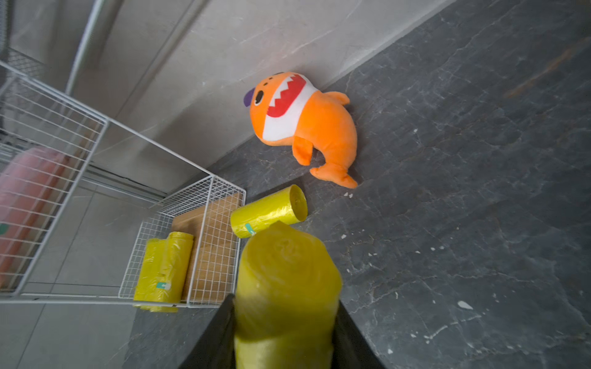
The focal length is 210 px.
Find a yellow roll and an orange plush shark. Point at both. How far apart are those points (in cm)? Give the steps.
Yellow roll: pixel (284, 206), depth ~ 29.1 cm
Orange plush shark: pixel (300, 117), depth ~ 29.8 cm
Offset across the image ~ 12.2 cm
Depth offset = 29.8 - 29.1 = 0.7 cm
Straight-line distance = sqrt(offset across the image**2 + depth offset**2) = sqrt(12.2**2 + 0.7**2) = 12.2 cm
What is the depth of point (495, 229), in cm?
18.2
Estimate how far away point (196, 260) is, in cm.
31.7
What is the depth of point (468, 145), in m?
0.217
